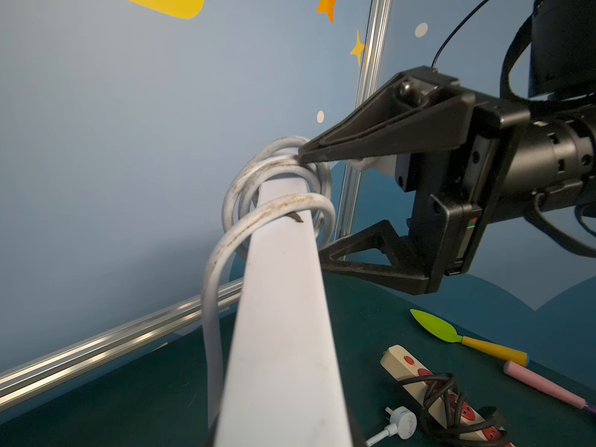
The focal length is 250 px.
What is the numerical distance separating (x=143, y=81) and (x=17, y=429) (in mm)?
440

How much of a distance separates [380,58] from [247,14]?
1.253 feet

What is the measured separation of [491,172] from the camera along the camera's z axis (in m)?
0.134

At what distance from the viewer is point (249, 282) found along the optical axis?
75mm

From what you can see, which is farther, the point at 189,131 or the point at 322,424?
the point at 189,131

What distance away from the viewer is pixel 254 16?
1.374ft

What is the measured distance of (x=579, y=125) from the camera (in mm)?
142

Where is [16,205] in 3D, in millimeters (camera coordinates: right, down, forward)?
(-314, -20, 259)

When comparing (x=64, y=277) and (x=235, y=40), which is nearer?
(x=64, y=277)

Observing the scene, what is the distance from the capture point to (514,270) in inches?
21.10

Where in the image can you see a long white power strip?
(285,309)

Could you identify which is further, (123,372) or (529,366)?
(529,366)

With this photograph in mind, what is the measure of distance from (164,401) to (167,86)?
16.28 inches

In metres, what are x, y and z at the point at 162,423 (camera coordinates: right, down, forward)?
(-0.180, 0.248, 0.304)

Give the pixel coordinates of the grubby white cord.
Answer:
(277, 182)

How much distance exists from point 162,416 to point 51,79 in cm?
40.0

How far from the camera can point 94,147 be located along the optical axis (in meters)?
0.300

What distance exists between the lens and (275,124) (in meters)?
0.507

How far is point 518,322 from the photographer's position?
1.768ft
